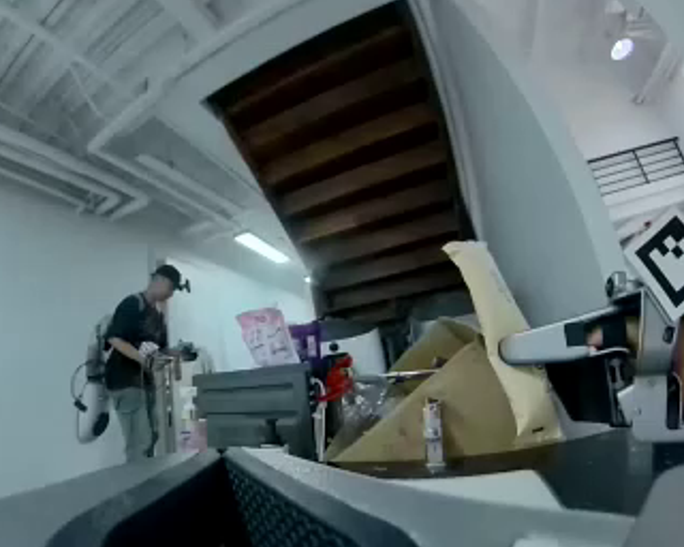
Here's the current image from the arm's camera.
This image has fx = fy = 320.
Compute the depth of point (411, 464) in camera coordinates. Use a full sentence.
From the viewpoint of this photo, point (411, 464) is 2.6 ft away.

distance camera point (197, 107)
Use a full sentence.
The depth of point (197, 107) is 5.6 ft.

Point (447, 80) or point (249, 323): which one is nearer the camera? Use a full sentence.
Of point (447, 80) and point (249, 323), the shallower in depth is point (249, 323).

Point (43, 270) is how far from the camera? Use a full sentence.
The camera is separated from point (43, 270) by 5.2 ft.

